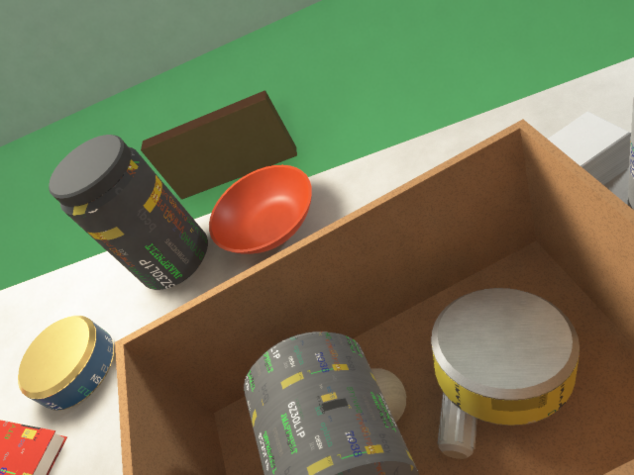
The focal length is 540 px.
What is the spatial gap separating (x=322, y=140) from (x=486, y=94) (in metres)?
0.649

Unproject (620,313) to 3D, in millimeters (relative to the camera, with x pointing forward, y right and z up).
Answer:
(340, 190, -47)

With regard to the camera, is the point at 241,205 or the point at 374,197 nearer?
the point at 374,197

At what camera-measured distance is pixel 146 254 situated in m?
0.505

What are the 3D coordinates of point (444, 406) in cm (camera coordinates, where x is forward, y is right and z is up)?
(34.8, 8.2, -10.8)

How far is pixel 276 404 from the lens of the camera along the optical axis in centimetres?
29.3

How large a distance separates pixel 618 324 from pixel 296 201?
30.7 centimetres

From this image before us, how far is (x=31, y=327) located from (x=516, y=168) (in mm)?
526

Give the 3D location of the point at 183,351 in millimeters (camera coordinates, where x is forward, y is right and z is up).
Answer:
(375, -92, -79)

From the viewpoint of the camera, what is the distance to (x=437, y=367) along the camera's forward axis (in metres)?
0.334

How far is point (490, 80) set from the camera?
79.96 inches

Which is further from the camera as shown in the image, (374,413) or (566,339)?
(566,339)

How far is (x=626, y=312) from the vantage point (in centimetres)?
33.1

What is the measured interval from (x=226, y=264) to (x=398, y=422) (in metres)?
0.244

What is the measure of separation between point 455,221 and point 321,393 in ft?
0.523

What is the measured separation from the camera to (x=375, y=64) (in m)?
2.386

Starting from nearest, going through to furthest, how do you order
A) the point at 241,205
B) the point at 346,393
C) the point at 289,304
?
the point at 346,393
the point at 289,304
the point at 241,205

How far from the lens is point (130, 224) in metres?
0.478

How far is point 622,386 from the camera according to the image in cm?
33.4

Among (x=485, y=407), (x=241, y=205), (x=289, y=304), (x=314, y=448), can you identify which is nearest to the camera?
(x=314, y=448)

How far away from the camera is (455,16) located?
7.832 ft

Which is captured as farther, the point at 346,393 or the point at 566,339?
the point at 566,339

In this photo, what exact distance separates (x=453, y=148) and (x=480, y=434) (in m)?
0.275
